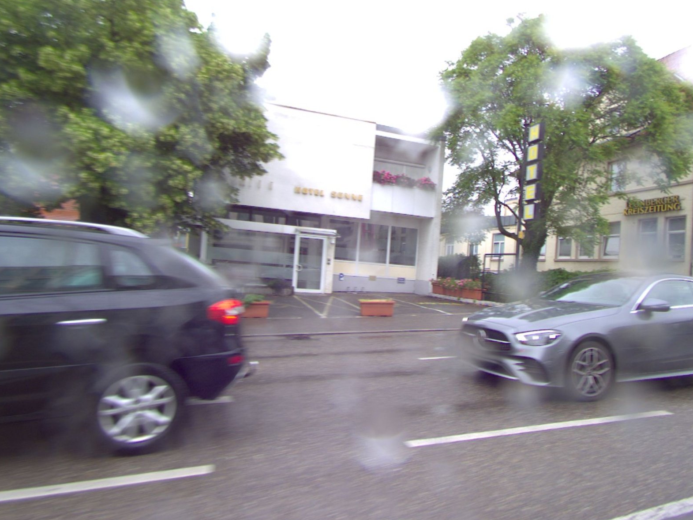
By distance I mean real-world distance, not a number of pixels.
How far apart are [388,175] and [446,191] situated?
537 cm

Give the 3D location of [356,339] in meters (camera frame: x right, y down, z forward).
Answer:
(0.44, 3.44, 19.70)

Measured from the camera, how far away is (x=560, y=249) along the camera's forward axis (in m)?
28.1

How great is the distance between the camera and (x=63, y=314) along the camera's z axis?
3.10 m

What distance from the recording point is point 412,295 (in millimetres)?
17556

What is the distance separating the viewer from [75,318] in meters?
3.03

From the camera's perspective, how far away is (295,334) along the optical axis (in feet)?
29.8

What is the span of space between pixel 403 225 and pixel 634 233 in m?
12.3

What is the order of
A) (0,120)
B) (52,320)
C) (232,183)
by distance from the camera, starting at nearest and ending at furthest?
(52,320) < (0,120) < (232,183)

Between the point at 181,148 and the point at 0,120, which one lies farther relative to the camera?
the point at 181,148

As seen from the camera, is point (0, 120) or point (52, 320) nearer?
point (52, 320)

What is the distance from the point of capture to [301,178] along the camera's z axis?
17.5m

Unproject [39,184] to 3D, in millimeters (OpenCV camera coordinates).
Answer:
(-6734, -1592, 9624)

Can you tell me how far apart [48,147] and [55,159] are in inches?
19.8

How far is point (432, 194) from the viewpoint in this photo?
19.5 meters

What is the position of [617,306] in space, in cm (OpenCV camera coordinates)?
(322, 53, 511)

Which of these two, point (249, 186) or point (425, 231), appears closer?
point (249, 186)

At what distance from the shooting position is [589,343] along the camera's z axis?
4.86 meters

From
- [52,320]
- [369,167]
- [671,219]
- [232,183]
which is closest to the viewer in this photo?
[52,320]

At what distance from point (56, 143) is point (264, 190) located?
8354 mm

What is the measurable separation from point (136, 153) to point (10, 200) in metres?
3.08

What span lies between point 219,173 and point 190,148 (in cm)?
343

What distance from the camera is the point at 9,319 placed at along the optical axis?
3.04m
